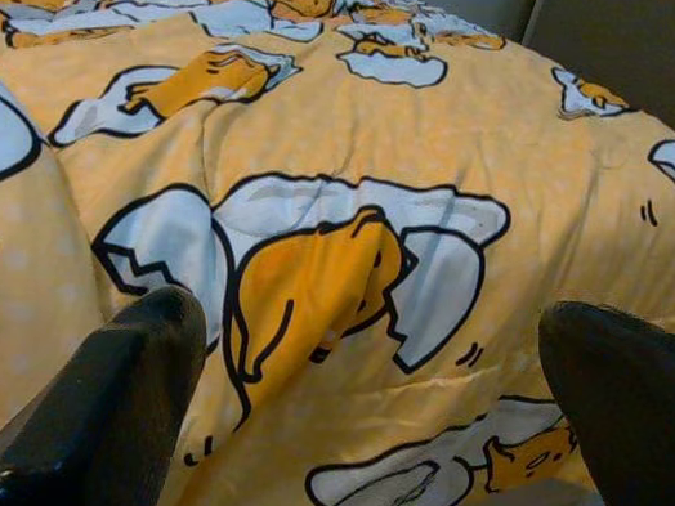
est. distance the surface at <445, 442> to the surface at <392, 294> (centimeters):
15.6
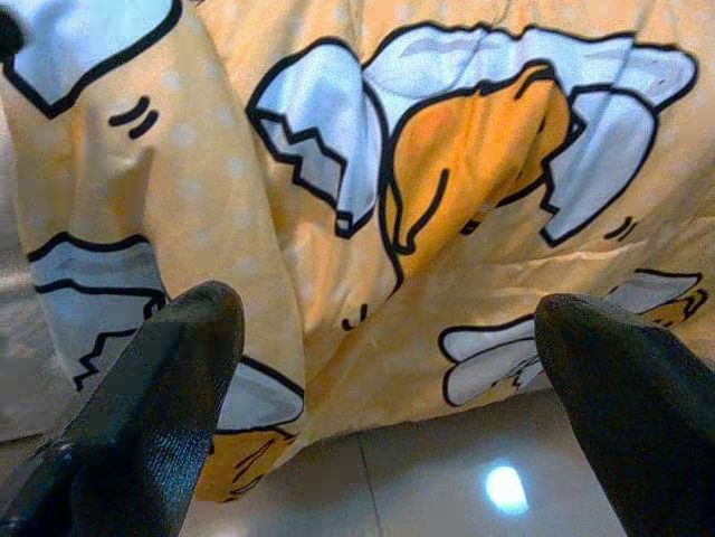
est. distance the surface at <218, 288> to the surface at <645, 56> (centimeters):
34.6
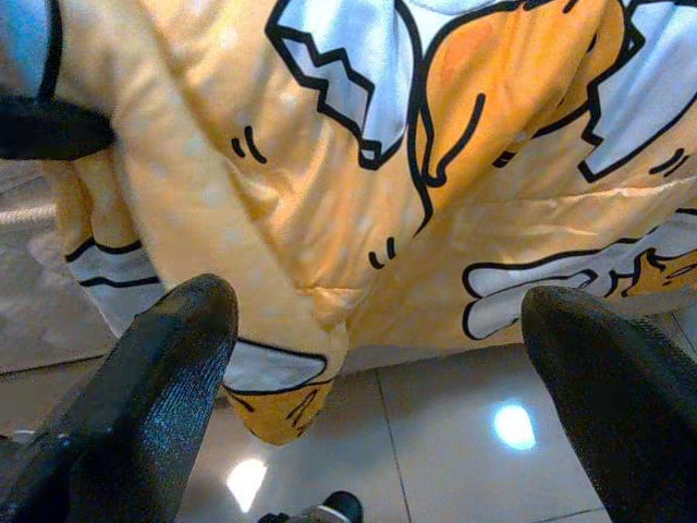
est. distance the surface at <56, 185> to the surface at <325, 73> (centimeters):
17.0
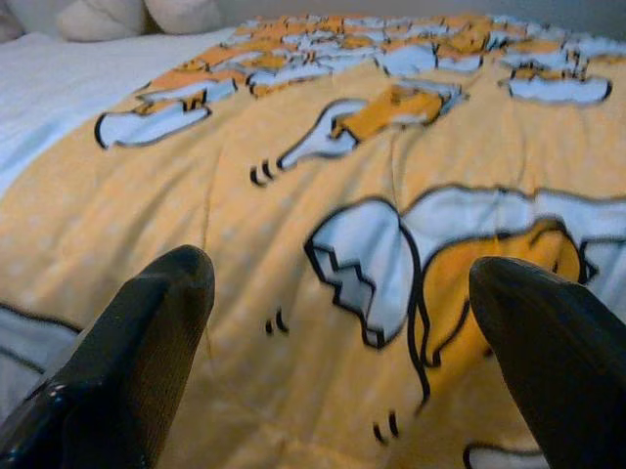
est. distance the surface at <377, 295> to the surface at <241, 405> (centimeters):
14.0
